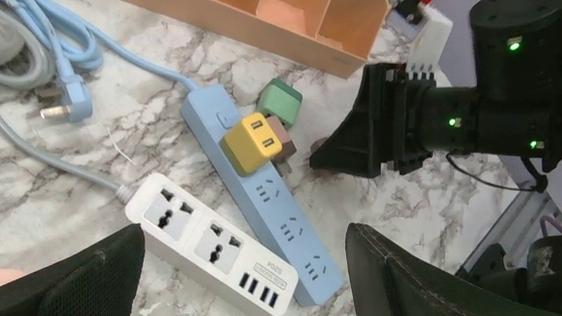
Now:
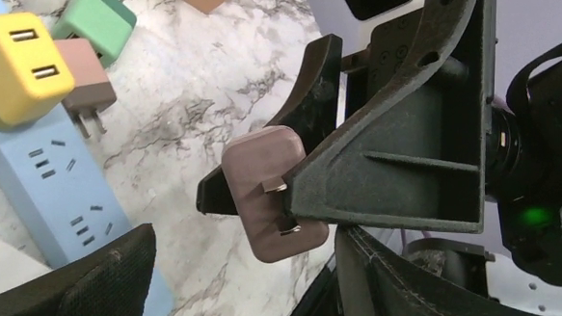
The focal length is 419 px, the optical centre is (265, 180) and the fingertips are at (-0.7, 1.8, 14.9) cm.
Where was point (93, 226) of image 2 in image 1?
[292, 230]
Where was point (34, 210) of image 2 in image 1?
[261, 220]
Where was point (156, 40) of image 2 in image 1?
[314, 106]
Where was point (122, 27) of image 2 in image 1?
[295, 103]
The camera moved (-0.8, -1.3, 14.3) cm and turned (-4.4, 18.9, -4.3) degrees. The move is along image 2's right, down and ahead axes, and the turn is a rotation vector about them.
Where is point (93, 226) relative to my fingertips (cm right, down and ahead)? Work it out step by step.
Match in image 1: (292, 230)
Lens distortion: small
With the camera's turn undone = (292, 230) rotated by (4.4, -18.9, 4.3) degrees = (149, 195)
Parallax in x = 149 - 93 = 56 px
Pixels from centre = 149 - 265 = -116 px
Depth = (focal length * move right - pixels from centre * move ahead) / parallax = (419 * (-0.8) - (-116) * 14.3) / 56 = (-335.2 - (-1658.8)) / 56 = 1323.6 / 56 = 23.6 cm
Right of the camera = (x - centre x) * depth / focal length = (93 - 265) * 23.6 / 419 = -9.7 cm
Down from the camera = (y - centre y) * depth / focal length = (226 - 180) * 23.6 / 419 = 2.6 cm
From the fingertips = (right, down, depth) - fingertips = (-9.7, 2.6, 23.6) - (-0.7, 1.8, 14.9) = (-9.0, 0.8, 8.7) cm
Between the fingers? no
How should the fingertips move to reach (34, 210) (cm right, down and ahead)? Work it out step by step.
Match in image 1: (261, 220)
Lens distortion: small
With the camera's turn undone = (261, 220) rotated by (4.4, -18.9, 4.3) degrees = (115, 183)
Parallax in x = 115 - 34 = 81 px
Pixels from centre = 115 - 265 = -150 px
Depth = (focal length * move right - pixels from centre * move ahead) / parallax = (419 * (-0.8) - (-150) * 14.3) / 81 = (-335.2 - (-2145)) / 81 = 1809.8 / 81 = 22.3 cm
Right of the camera = (x - centre x) * depth / focal length = (34 - 265) * 22.3 / 419 = -12.3 cm
Down from the camera = (y - centre y) * depth / focal length = (210 - 180) * 22.3 / 419 = 1.6 cm
From the fingertips = (right, down, depth) - fingertips = (-12.3, 1.6, 22.3) - (-0.7, 1.8, 14.9) = (-11.6, -0.2, 7.4) cm
Between the fingers? no
